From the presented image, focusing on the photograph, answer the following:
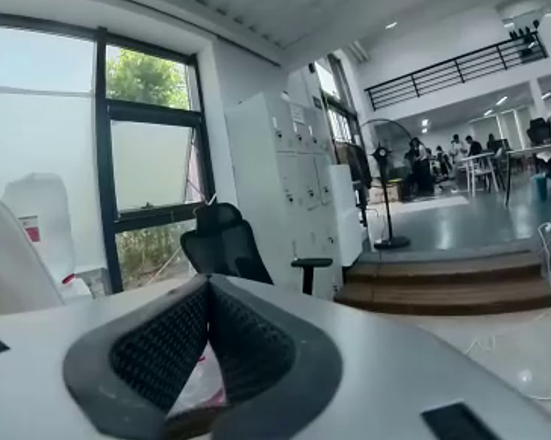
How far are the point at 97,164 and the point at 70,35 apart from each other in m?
1.066

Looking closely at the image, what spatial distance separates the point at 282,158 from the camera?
159.6 cm

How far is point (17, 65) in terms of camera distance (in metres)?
0.620

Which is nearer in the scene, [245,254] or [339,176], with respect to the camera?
[245,254]

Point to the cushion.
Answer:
(0, 259)

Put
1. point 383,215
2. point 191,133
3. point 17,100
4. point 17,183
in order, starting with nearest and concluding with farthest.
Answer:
point 17,183
point 17,100
point 191,133
point 383,215

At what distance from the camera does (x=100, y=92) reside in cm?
108.8

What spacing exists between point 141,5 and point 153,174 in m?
1.385

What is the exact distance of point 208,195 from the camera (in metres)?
1.970

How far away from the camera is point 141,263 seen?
151.4 centimetres

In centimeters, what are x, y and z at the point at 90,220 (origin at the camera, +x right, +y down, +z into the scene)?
(-116.1, 6.1, 116.9)

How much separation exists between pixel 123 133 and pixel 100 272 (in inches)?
39.98

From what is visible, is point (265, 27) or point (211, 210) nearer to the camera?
point (211, 210)

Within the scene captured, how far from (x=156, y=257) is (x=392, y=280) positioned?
2118 millimetres

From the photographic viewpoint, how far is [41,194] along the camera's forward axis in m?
0.584

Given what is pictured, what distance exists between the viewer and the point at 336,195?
2317 mm

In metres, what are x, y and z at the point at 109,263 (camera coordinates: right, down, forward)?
(-1.032, 0.341, 1.250)

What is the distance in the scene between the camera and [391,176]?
19.938ft
